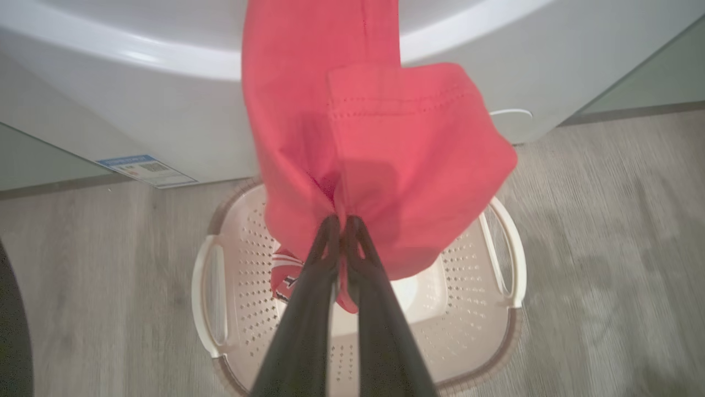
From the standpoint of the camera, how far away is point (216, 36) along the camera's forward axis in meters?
0.20

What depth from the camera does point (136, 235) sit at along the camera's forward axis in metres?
0.45

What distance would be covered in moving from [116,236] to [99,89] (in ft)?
1.11

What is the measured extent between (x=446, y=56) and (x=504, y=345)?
9.95 inches

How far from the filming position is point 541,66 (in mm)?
263

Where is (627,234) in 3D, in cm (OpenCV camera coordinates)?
(45.8, 4.1, 43.0)

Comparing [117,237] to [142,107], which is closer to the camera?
[142,107]

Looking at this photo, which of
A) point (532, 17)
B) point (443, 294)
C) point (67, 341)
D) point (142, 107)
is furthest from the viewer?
point (67, 341)

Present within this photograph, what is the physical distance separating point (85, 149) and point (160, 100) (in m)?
0.17

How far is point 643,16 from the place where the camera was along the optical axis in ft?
0.68

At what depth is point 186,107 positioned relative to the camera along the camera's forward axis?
0.26 metres

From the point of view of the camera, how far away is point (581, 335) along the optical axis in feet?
1.29

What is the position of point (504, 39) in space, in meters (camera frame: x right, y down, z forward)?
(0.128, -0.143, 0.221)

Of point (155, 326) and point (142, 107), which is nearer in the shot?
point (142, 107)

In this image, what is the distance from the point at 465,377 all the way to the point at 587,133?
50.3 centimetres

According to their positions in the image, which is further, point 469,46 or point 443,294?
point 443,294

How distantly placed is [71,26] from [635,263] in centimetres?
73.3

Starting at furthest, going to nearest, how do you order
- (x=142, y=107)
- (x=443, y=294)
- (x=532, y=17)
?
(x=443, y=294) > (x=142, y=107) > (x=532, y=17)

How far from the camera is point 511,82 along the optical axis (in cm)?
28.3

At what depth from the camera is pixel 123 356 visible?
407mm

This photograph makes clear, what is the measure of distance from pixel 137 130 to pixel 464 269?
1.265 ft

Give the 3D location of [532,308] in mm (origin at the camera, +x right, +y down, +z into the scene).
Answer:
(276, 151, 406)

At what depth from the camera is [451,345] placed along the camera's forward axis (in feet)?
0.88
